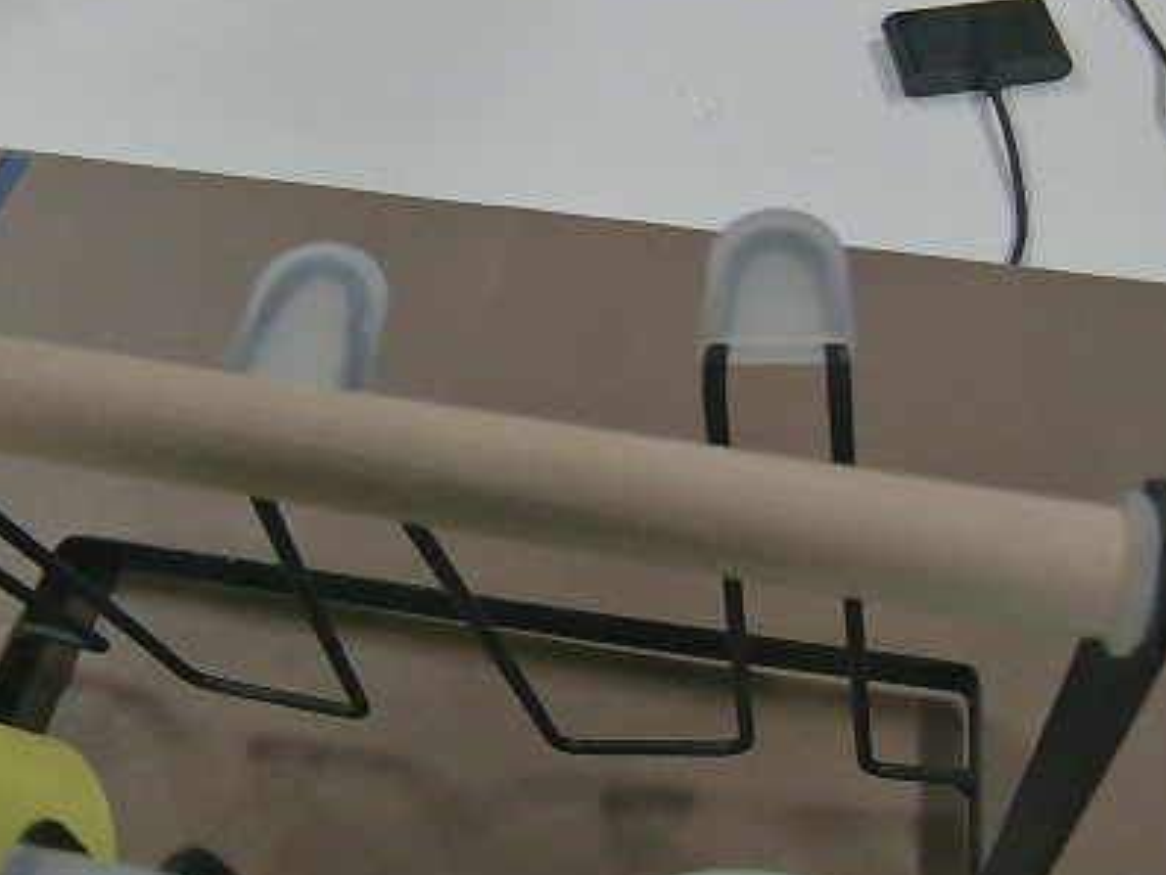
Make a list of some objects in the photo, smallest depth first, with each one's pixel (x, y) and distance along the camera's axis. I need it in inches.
gray plastic handle: [779, 292]; 7.4 in
gray plastic handle: [315, 315]; 7.5 in

